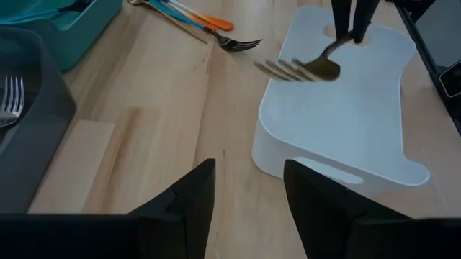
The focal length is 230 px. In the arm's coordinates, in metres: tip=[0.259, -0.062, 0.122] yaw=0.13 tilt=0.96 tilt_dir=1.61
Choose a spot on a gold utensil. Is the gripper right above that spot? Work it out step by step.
Gold utensil: pixel (170, 18)
Spot straight below the gripper: (226, 232)
Gap right in the image ≈ -0.093 m
Gap up in the image ≈ 0.302 m
Image right, in the arm's axes = (cos(yaw), sin(yaw)) = (cos(0.13), sin(0.13)) = (0.992, 0.130)
Image up, in the arm's axes = (-sin(yaw), cos(yaw)) = (-0.130, 0.992)
Move = gap right · image right + gap up · image up = -0.093 · (0.992, 0.130) + 0.302 · (-0.130, 0.992) = (-0.132, 0.287) m
Goal = tip + move = (0.259, -0.062) + (-0.132, 0.287) = (0.127, 0.225) m
Distance to move = √((-0.132)² + 0.287²) = 0.316 m
Lined up (within 0.02 m)? 0.316 ≥ 0.02, so no
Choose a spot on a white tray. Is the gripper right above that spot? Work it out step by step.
White tray: pixel (328, 126)
Spot straight below the gripper: (226, 232)
Gap right in the image ≈ 0.126 m
Gap up in the image ≈ 0.125 m
Image right, in the arm's axes = (cos(yaw), sin(yaw)) = (cos(0.13), sin(0.13)) = (0.992, 0.130)
Image up, in the arm's axes = (-sin(yaw), cos(yaw)) = (-0.130, 0.992)
Move = gap right · image right + gap up · image up = 0.126 · (0.992, 0.130) + 0.125 · (-0.130, 0.992) = (0.109, 0.140) m
Goal = tip + move = (0.259, -0.062) + (0.109, 0.140) = (0.368, 0.078) m
Distance to move = √(0.109² + 0.140²) = 0.177 m
Lined up (within 0.02 m)? 0.177 ≥ 0.02, so no
